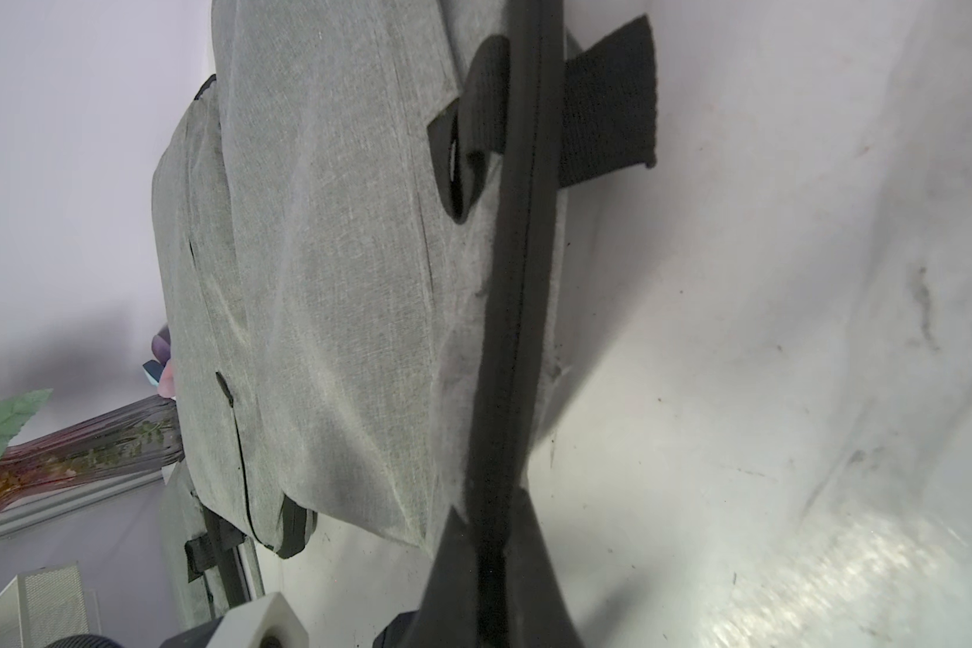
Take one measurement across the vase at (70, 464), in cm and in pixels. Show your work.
Actual span ≈ 7.3 cm
Edges: (58, 431), (77, 484)
Span in the image = sqrt((77 - 58)^2 + (484 - 431)^2) = 56 px
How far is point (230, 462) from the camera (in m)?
0.37
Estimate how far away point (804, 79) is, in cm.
11.4
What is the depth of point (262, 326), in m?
0.27
